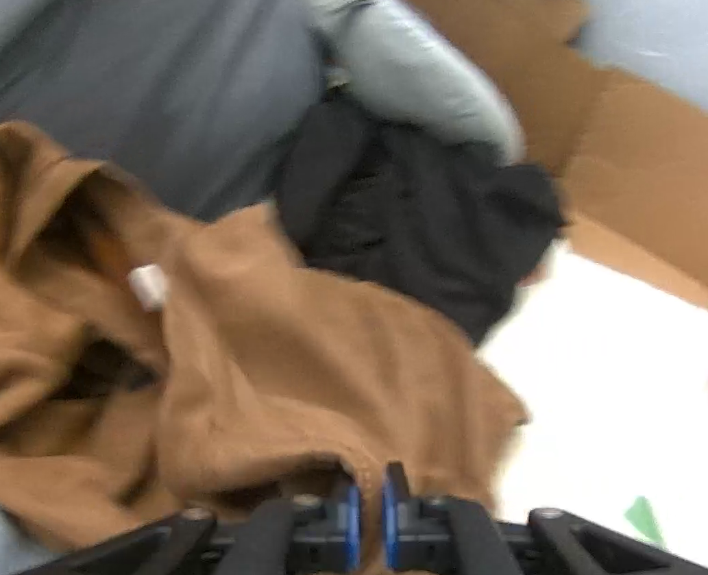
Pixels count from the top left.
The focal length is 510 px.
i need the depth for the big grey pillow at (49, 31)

The camera's distance to the big grey pillow at (49, 31) comes out to 214 mm.

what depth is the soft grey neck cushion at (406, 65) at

Measured from the camera, the soft grey neck cushion at (406, 65) is 399 mm away.

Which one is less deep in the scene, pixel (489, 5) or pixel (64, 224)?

Between pixel (489, 5) and pixel (64, 224), the one more in the foreground is pixel (64, 224).

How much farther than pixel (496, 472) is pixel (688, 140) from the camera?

Along the depth axis, pixel (688, 140) lies beyond pixel (496, 472) by 215 mm.

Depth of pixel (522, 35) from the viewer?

Seen from the camera, pixel (522, 35) lies at a depth of 556 mm.

